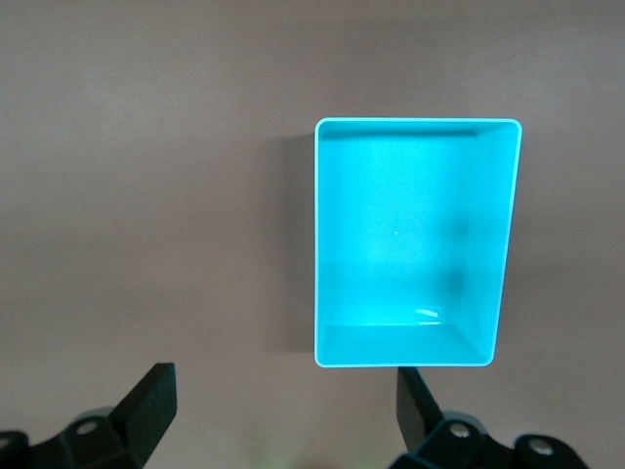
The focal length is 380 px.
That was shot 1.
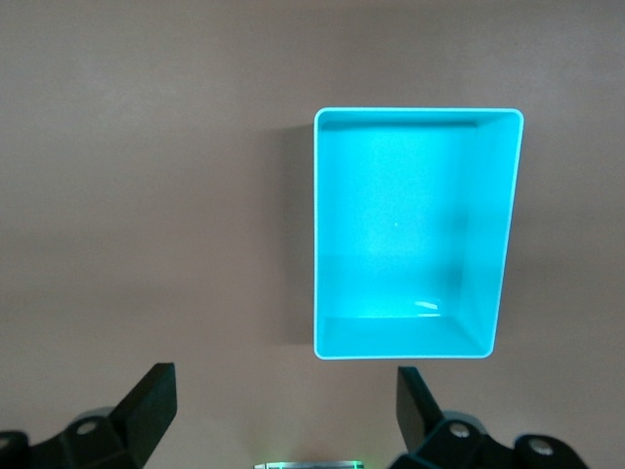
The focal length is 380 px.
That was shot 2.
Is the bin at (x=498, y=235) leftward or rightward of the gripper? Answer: Right
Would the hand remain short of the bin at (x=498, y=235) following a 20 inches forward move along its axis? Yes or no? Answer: No
